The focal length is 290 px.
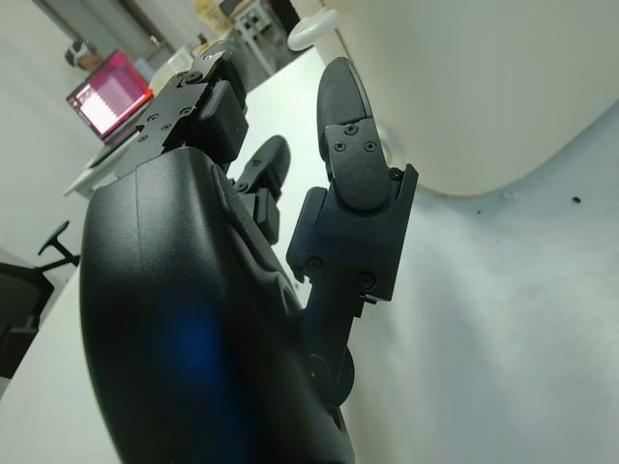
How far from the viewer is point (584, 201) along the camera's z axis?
12.7 cm

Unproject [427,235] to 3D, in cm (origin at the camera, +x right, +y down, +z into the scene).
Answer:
(7.1, 0.6, 16.1)

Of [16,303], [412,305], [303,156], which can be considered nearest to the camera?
[412,305]

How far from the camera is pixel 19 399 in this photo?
330mm

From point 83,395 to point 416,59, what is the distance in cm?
36.0

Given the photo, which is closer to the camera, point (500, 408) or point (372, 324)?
point (500, 408)

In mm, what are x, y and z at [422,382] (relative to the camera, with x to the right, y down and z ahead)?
(51, 67, 121)

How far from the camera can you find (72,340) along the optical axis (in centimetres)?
34.4

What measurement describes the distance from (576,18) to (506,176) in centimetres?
6.5

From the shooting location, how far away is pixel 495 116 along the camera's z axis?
4.72 inches

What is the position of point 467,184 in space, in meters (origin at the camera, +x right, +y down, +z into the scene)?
(0.081, -0.019, 0.139)

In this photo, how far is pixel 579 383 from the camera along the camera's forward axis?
94 millimetres

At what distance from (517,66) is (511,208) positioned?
6.7 cm

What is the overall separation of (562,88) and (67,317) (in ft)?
1.815

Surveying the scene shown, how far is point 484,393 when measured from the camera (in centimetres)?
10.8

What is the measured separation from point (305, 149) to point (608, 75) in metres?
0.226

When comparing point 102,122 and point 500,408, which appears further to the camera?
point 102,122

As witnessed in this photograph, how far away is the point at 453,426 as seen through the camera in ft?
0.351

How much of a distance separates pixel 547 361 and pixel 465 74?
0.111 meters

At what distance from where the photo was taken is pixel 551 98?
121 mm

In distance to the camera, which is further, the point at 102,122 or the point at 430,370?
the point at 102,122

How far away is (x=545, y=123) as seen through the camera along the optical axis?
126 millimetres

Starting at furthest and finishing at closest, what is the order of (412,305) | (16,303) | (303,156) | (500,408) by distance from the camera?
1. (16,303)
2. (303,156)
3. (412,305)
4. (500,408)
